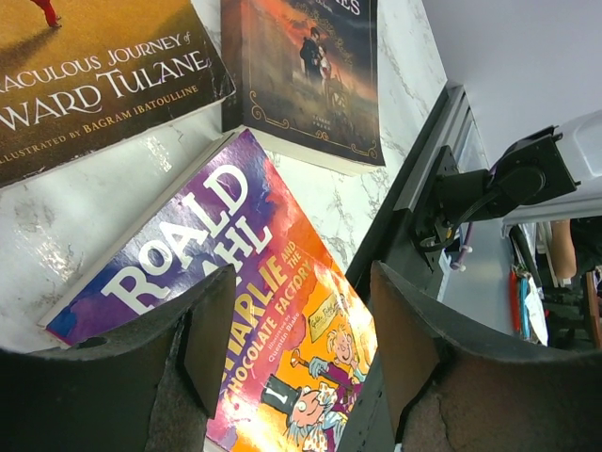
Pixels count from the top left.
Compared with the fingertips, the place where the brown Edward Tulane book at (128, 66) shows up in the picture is higher.
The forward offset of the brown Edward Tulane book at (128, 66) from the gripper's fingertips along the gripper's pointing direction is 3 in.
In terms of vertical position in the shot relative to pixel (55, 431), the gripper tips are further up.
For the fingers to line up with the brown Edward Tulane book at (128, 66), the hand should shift 3 in left.
